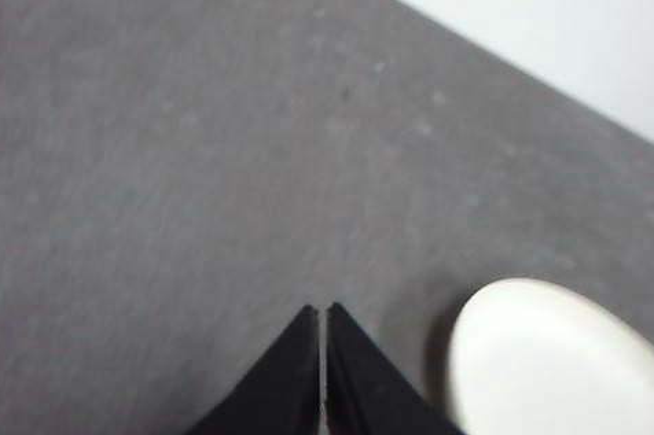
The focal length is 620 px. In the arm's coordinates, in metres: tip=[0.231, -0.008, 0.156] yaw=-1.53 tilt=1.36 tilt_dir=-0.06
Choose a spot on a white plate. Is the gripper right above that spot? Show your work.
White plate: at (574, 402)
Where the gripper would land: below the picture
Gap right in the picture ≈ 0.220 m
Gap up in the picture ≈ 0.136 m
Picture right, in the arm's axes = (cos(yaw), sin(yaw)) = (cos(-1.53), sin(-1.53)) = (0.041, -0.999)
Picture up, in the arm's axes = (-sin(yaw), cos(yaw)) = (0.999, 0.041)
Move = gap right × picture right + gap up × picture up = 0.220 × (0.041, -0.999) + 0.136 × (0.999, 0.041) = (0.145, -0.214) m
Target = tip + move = (0.231, -0.008) + (0.145, -0.214) = (0.376, -0.222) m
Length of the move = √(0.145² + (-0.214)²) = 0.258 m
Lined up (within 0.02 m)? 0.258 ≥ 0.02, so no
